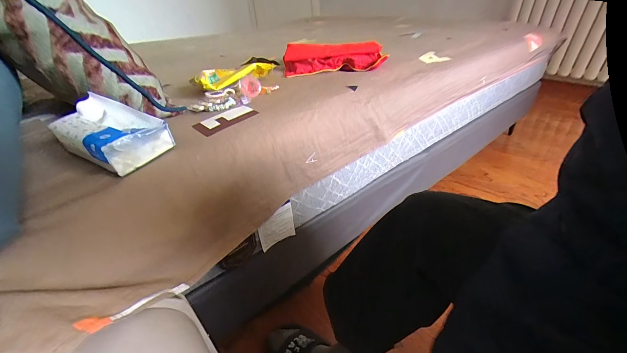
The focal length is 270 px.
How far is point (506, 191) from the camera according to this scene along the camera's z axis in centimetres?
110.3

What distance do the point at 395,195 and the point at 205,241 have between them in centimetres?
58.2

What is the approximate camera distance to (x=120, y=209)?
0.350 meters

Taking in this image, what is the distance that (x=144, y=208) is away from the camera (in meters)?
0.362

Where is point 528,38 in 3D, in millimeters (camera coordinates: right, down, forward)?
(828, -533, 1052)

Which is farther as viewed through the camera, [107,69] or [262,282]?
[262,282]

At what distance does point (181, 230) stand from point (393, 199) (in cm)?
61.2

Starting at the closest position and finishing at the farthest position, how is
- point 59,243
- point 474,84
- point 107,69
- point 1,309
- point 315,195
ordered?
point 1,309
point 59,243
point 107,69
point 315,195
point 474,84

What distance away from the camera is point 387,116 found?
0.646 meters

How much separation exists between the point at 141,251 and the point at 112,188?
0.297 feet

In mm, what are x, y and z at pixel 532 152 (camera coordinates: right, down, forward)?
(1330, -146, 1660)

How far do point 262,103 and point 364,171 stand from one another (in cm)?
28.3

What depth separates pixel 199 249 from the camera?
1.317ft

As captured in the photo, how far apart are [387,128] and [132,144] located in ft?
1.671

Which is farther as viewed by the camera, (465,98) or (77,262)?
(465,98)

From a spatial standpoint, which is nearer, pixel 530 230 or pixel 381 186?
pixel 530 230

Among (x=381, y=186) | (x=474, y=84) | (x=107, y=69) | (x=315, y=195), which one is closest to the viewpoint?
(x=107, y=69)

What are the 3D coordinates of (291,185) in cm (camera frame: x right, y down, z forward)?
(-4.2, 1.7, 51.8)

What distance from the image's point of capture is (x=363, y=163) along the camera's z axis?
0.642m

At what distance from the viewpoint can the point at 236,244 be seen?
0.442 metres

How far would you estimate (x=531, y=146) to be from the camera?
1.667m

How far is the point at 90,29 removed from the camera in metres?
0.411

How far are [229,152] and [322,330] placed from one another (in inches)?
21.23
